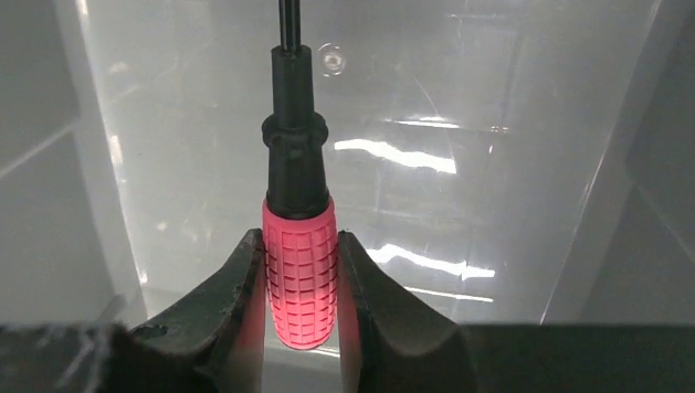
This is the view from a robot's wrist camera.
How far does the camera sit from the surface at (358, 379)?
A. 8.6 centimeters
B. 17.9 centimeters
A.
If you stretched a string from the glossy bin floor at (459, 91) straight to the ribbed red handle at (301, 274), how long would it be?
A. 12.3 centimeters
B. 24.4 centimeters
A.
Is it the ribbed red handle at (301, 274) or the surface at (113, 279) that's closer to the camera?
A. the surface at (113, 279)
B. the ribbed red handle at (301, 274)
B.
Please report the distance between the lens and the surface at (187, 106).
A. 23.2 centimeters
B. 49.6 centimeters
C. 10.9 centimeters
A.
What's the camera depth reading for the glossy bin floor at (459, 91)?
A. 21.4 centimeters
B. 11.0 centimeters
A.
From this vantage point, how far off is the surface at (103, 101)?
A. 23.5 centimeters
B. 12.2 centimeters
A.
